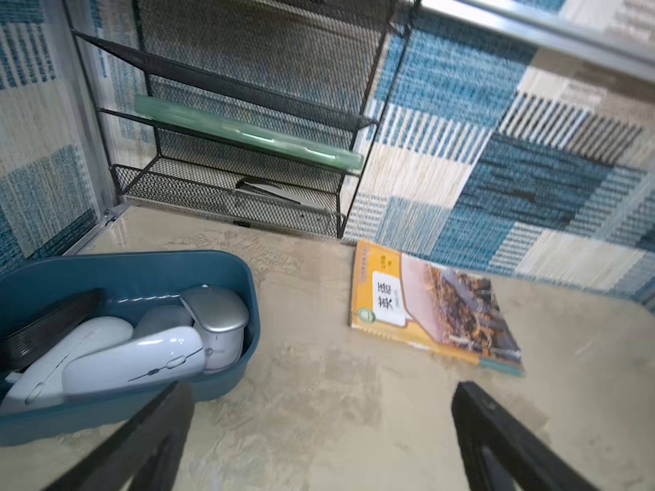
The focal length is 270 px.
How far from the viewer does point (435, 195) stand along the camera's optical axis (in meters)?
0.518

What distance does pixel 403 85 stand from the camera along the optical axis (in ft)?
1.347

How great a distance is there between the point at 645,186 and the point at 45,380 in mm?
935

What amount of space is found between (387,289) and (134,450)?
40.8 cm

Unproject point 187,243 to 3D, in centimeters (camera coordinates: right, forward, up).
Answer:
(-22.9, 44.9, 0.3)

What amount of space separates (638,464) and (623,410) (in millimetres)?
74

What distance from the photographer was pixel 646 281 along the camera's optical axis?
2.163ft

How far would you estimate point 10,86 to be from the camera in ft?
1.015

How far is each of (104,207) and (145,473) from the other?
532mm

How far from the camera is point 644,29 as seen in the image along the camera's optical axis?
1.219ft

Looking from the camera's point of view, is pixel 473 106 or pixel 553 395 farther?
pixel 473 106

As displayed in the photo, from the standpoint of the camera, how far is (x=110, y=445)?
67 millimetres

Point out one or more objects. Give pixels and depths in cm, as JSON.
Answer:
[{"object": "silver-grey mouse", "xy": [215, 314], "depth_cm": 29.9}, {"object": "dark teal tub", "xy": [115, 259], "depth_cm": 32.2}]

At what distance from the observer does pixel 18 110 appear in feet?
1.063

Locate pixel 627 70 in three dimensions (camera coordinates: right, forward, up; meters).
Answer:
(0.430, 0.389, 0.235)

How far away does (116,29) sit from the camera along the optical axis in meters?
0.357

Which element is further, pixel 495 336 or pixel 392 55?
pixel 495 336
